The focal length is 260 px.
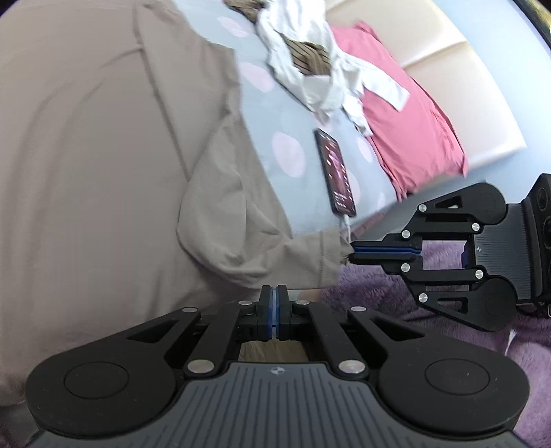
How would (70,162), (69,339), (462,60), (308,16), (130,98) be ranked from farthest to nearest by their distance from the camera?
(462,60) → (308,16) → (130,98) → (70,162) → (69,339)

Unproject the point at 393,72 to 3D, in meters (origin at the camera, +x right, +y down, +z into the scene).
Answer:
(0.376, -0.509, 0.658)

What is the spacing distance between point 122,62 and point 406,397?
31.2 cm

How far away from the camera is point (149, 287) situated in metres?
0.157

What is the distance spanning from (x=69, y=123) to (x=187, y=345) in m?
0.184

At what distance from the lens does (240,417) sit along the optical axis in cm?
4.2

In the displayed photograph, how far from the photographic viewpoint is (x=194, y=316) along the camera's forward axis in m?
0.087

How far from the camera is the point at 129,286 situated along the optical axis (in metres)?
0.147

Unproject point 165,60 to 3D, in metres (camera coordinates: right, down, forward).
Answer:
(-0.127, -0.193, 0.225)

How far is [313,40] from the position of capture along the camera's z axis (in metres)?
0.425

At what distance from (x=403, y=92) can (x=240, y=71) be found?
1.887 ft

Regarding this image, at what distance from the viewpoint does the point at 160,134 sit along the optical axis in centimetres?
19.5

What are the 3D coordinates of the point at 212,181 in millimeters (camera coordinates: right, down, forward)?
(-53, -40, 206)

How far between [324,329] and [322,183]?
1.028ft

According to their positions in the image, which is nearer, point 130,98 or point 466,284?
point 466,284

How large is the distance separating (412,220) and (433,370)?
0.160 m

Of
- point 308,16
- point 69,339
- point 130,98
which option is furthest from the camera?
point 308,16

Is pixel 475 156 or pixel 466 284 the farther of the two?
pixel 475 156

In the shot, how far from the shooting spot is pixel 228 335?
7.6 centimetres

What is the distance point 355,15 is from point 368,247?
1.163 m

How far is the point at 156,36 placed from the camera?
224 millimetres

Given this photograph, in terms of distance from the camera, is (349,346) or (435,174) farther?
(435,174)

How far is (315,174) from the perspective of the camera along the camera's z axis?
1.201 ft
